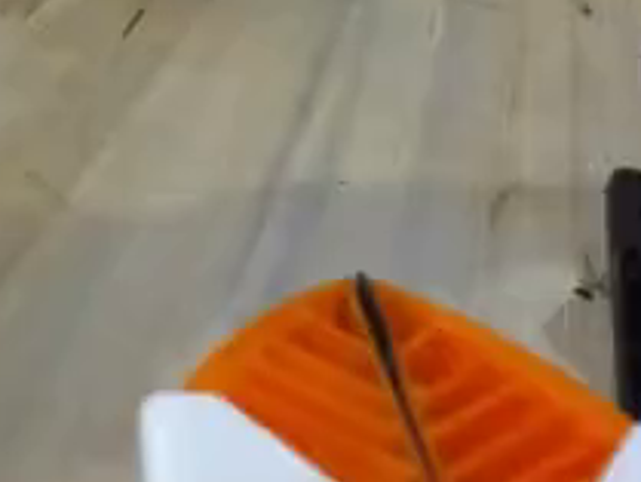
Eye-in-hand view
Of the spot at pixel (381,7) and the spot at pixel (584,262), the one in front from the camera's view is the spot at pixel (584,262).
